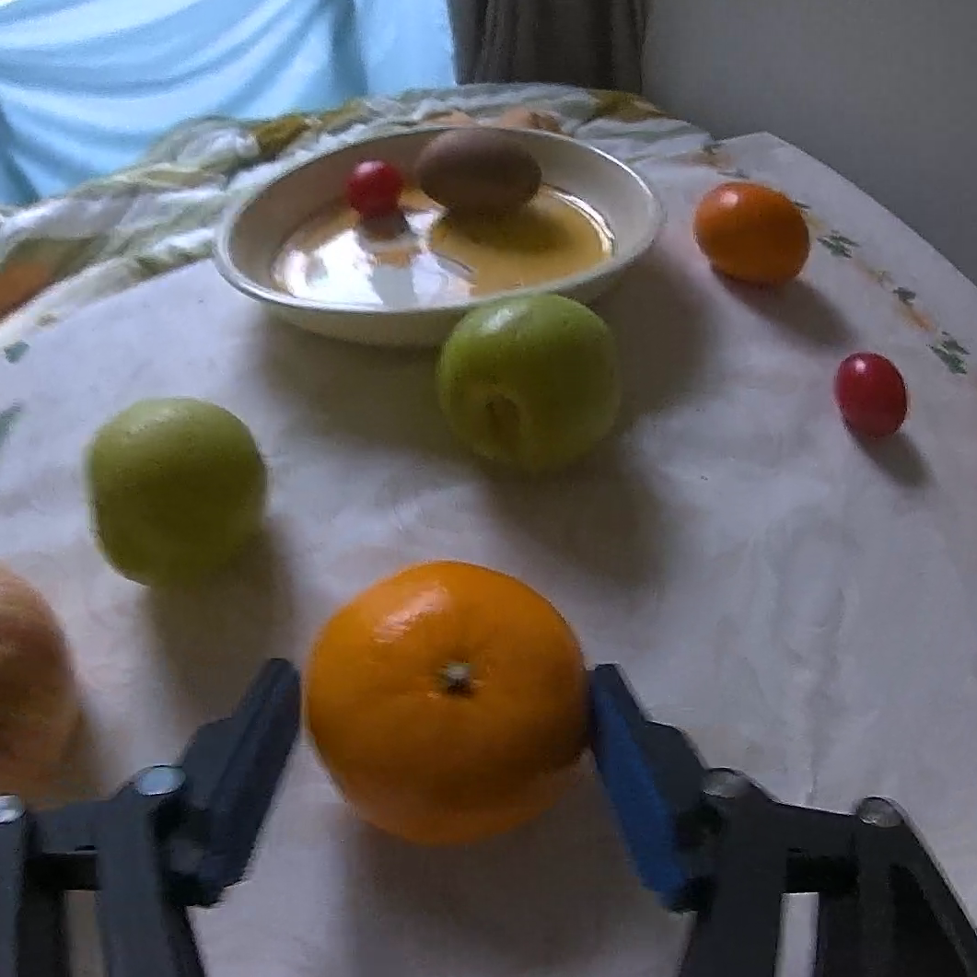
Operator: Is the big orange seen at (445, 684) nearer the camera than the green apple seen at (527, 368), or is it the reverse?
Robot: Should be the big orange.
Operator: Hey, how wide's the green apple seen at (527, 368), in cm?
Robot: It's about 5.0 cm across.
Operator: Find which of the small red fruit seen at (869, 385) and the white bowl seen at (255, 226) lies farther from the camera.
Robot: The white bowl, it's more distant.
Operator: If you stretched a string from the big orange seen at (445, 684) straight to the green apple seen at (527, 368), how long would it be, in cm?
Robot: roughly 8.5 cm
